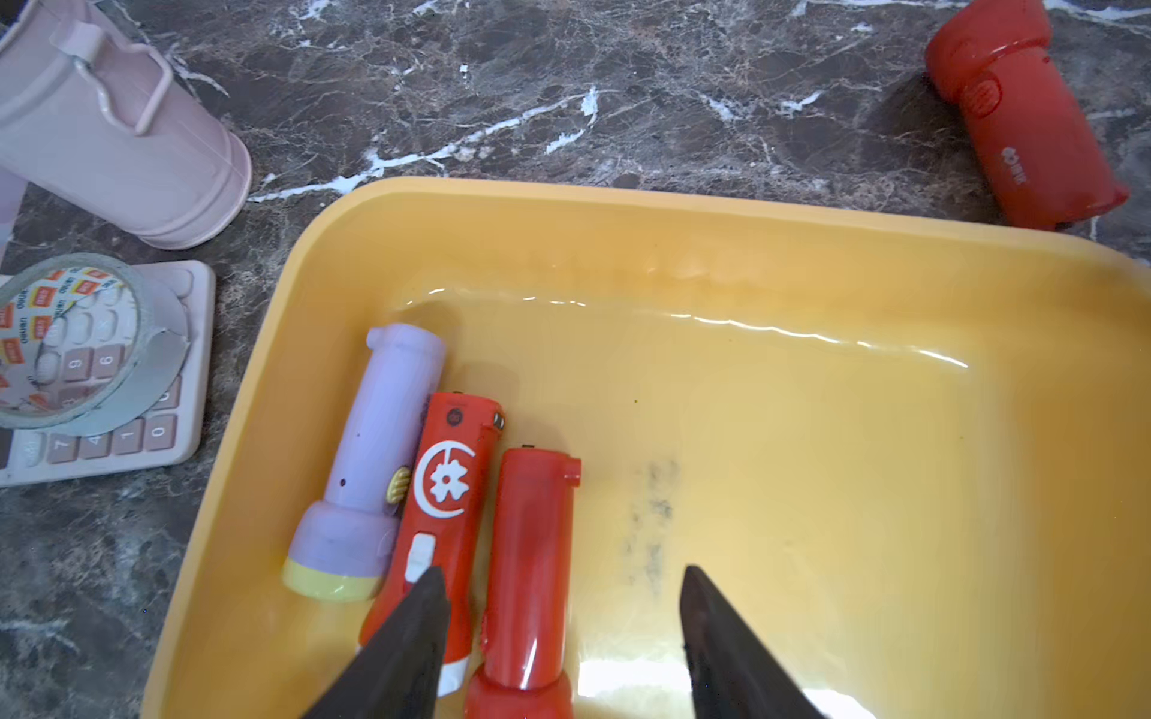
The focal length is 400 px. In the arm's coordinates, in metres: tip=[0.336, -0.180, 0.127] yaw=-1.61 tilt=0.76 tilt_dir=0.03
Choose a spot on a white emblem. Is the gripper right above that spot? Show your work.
White emblem: at (446, 485)
Where the gripper would land: (578, 532)
Error right in the picture ~ -0.059 m
Error up in the picture ~ 0.022 m
Picture right, in the arm's axes = (cos(yaw), sin(yaw)) = (cos(-1.61), sin(-1.61)) = (-0.039, -0.999)
Picture up, in the arm's axes = (-sin(yaw), cos(yaw)) = (0.999, -0.039)
Move = error right * picture right + error up * picture up = -0.059 * (-0.039, -0.999) + 0.022 * (0.999, -0.039) = (0.024, 0.058) m
Goal = tip + move = (0.336, -0.180) + (0.024, 0.058) = (0.360, -0.122) m
Distance to move = sqrt(0.024**2 + 0.058**2) = 0.063 m
Lined up (within 0.02 m)? 0.063 >= 0.02, so no
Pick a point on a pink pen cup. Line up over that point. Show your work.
Pink pen cup: at (125, 142)
Where the gripper would land: (578, 532)
Error right in the picture ~ -0.234 m
Error up in the picture ~ 0.186 m
Picture right, in the arm's axes = (cos(yaw), sin(yaw)) = (cos(-1.61), sin(-1.61)) = (-0.039, -0.999)
Picture up, in the arm's axes = (-sin(yaw), cos(yaw)) = (0.999, -0.039)
Move = error right * picture right + error up * picture up = -0.234 * (-0.039, -0.999) + 0.186 * (0.999, -0.039) = (0.195, 0.227) m
Goal = tip + move = (0.336, -0.180) + (0.195, 0.227) = (0.531, 0.047) m
Distance to move = sqrt(0.195**2 + 0.227**2) = 0.299 m
Already lined up (within 0.02 m)? 0.299 >= 0.02, so no
